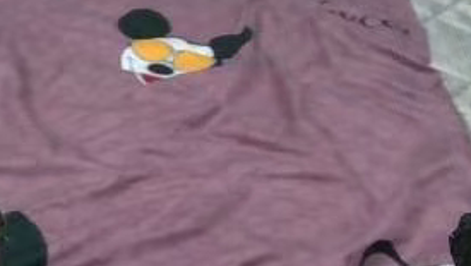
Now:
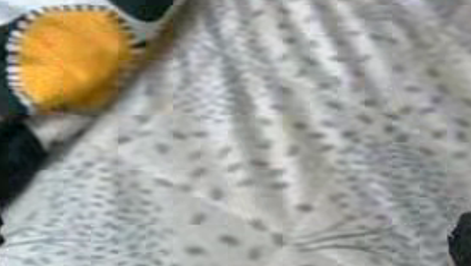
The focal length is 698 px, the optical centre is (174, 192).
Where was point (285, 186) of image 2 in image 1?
out of view
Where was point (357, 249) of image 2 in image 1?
out of view
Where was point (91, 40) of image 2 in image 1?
out of view
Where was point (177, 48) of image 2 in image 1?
out of view
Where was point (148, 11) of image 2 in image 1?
out of view
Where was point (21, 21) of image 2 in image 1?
out of view
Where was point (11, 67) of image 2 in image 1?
out of view
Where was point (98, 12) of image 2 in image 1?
out of view
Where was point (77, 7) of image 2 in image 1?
out of view
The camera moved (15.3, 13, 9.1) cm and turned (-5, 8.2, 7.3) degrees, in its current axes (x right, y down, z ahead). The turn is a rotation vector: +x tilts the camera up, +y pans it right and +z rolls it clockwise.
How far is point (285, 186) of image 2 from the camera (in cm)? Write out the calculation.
Same point in image 1: out of view, so can't triangulate
Depth by eye ≈ 33.3 cm
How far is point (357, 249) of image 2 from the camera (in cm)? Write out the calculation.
Same point in image 1: out of view, so can't triangulate
Depth by eye ≈ 30.8 cm
